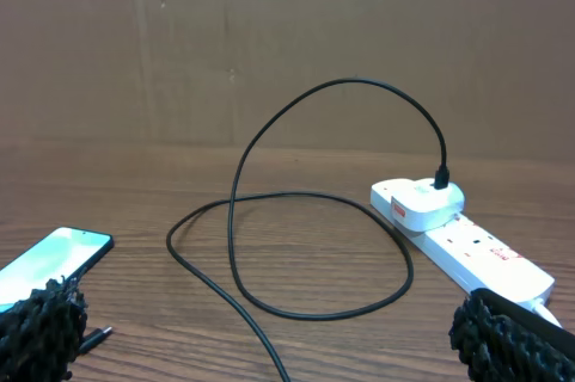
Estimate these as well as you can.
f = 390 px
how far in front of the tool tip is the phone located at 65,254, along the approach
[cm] 24.2 cm.
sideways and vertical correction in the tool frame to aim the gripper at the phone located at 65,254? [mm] The sideways and vertical offset from the gripper's axis to the phone located at 65,254 is 216 mm left and 171 mm down.
